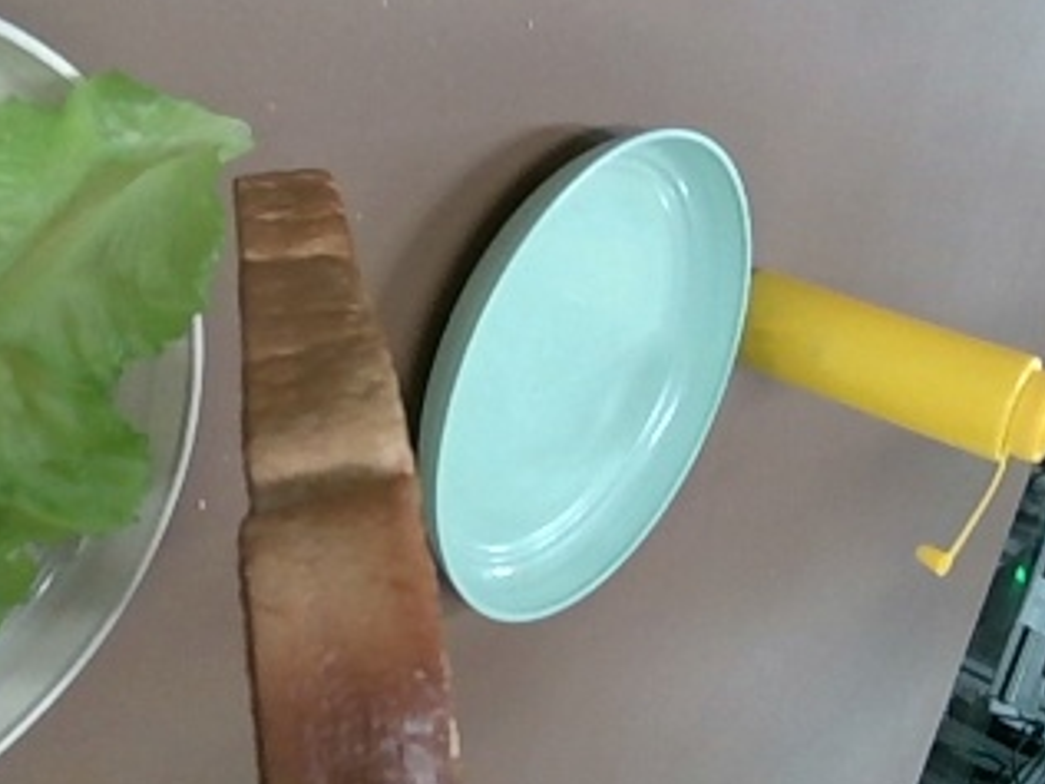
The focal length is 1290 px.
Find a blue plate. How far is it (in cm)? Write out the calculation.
Position in the image: (586, 352)
Opposite edges: (466, 599), (697, 137)
Span in pixels = √((697 − 466)² + (599 − 137)²) = 517 px
True span ≈ 19.9 cm
Distance from the camera = focal length × true span ÷ span in pixels = 1290 × 19.9 ÷ 517 = 49.7 cm
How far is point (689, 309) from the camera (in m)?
0.563
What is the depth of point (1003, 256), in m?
0.988
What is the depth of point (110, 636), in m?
0.377
